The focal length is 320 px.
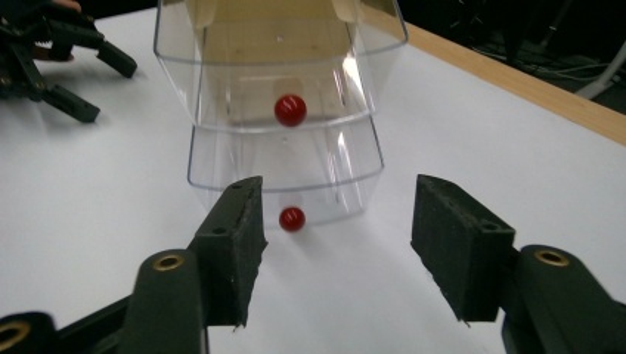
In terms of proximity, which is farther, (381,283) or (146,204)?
(146,204)

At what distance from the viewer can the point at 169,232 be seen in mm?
238

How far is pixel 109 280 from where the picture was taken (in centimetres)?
21.1

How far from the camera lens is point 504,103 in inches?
14.01

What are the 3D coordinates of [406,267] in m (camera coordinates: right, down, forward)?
(0.065, 0.063, 0.221)

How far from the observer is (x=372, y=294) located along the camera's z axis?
0.208 metres

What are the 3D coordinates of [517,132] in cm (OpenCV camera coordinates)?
(20.8, -4.5, 32.3)

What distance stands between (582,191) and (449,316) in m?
0.178

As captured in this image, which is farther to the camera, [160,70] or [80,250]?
[160,70]

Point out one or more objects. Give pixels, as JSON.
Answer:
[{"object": "red knob", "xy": [290, 109]}]

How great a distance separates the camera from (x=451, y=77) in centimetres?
39.1

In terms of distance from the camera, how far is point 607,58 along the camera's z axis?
174.7cm

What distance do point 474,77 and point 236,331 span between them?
1.252 feet

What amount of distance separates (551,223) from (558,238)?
13mm

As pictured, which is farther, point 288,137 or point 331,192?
point 288,137

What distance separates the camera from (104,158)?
0.949 feet

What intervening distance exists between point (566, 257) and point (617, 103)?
204.6 cm

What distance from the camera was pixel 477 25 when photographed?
1860 mm
